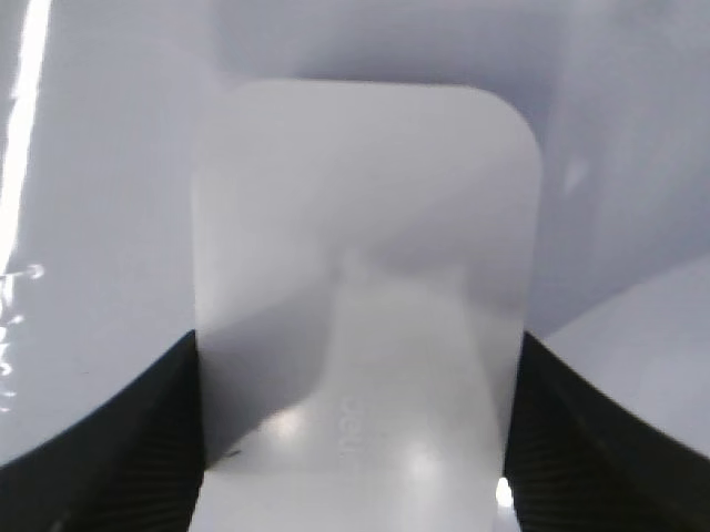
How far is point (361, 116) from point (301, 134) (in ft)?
0.034

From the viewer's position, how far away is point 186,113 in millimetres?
128

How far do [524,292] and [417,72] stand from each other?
55mm

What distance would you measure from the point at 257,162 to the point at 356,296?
2.9cm

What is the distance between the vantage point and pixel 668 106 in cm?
11.9

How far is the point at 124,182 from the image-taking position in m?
0.136

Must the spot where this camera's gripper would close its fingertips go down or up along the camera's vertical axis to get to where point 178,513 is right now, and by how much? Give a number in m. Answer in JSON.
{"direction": "down", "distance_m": 0.021}

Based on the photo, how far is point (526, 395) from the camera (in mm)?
98

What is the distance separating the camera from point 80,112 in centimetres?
13.1

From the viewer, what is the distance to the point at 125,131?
13.1 centimetres

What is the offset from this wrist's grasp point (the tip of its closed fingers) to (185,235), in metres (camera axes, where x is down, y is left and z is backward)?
(-0.028, 0.043, -0.018)

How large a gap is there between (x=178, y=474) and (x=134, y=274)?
0.065 meters

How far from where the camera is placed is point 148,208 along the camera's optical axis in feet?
0.450

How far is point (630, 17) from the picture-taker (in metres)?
0.114

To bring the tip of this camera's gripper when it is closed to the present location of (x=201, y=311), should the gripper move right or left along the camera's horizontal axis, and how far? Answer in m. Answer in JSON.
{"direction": "left", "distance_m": 0.027}

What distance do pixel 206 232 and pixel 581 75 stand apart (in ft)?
0.279

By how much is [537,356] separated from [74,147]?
116mm

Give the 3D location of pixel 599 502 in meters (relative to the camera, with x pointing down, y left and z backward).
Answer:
(0.034, -0.032, -0.072)

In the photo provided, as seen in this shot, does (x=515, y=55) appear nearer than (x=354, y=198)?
No

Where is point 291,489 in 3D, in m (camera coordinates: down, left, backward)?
(0.048, 0.013, -0.109)

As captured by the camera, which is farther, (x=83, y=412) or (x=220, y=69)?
(x=83, y=412)

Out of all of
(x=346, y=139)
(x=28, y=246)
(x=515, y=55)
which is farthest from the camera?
(x=28, y=246)

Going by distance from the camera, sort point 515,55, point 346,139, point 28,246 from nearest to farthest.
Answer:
point 346,139 → point 515,55 → point 28,246

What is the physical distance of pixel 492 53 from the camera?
11.8cm

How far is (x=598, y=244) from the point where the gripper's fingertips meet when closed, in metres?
0.064

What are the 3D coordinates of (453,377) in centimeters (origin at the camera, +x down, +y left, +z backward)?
(2.5, -1.8, -10.2)

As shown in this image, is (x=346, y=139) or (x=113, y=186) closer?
(x=346, y=139)
